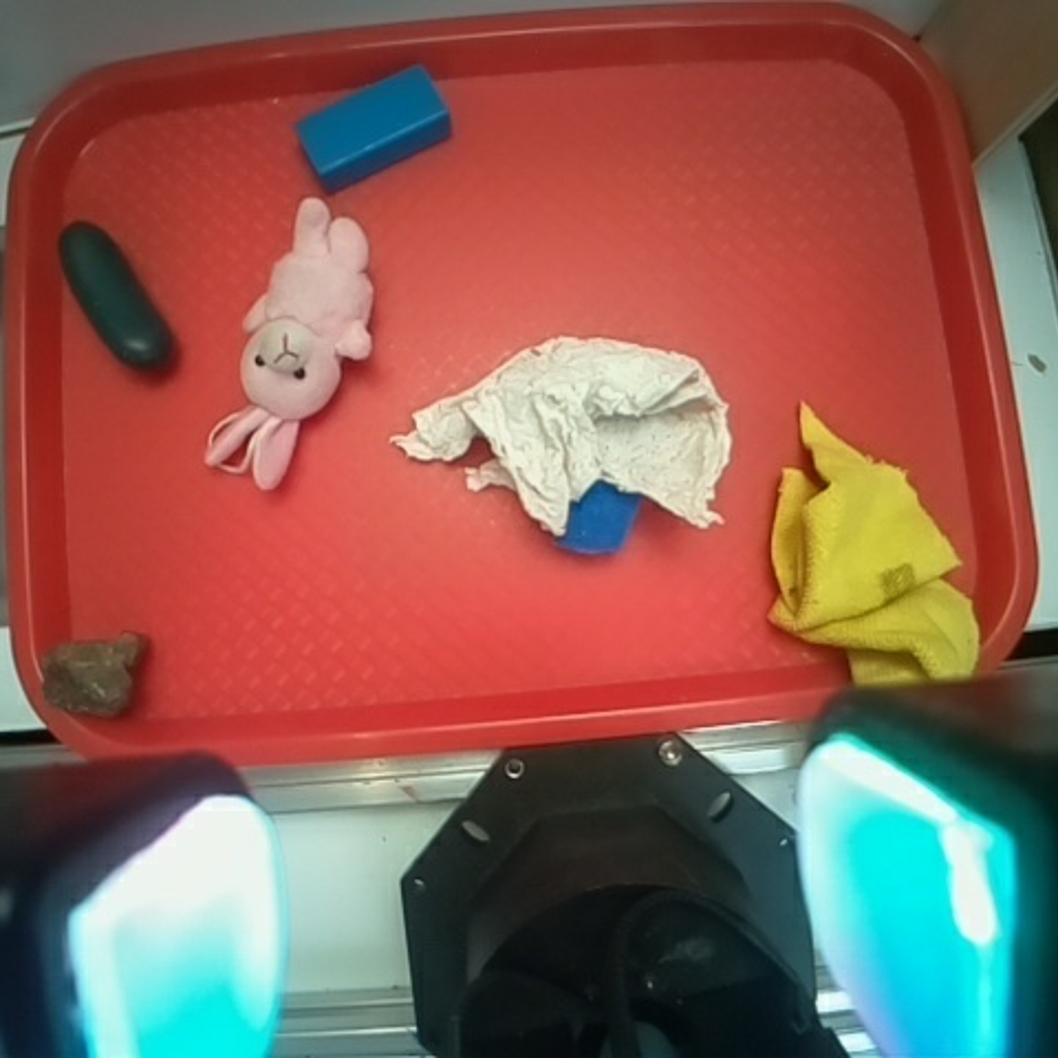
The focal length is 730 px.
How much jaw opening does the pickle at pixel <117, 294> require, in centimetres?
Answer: 2.6cm
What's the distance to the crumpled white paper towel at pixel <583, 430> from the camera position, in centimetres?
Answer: 27.6cm
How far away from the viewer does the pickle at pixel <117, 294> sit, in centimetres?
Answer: 29.6cm
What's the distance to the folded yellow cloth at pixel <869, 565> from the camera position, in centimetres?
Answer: 28.2cm
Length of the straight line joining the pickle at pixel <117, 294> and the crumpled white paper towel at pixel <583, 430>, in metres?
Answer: 0.204m
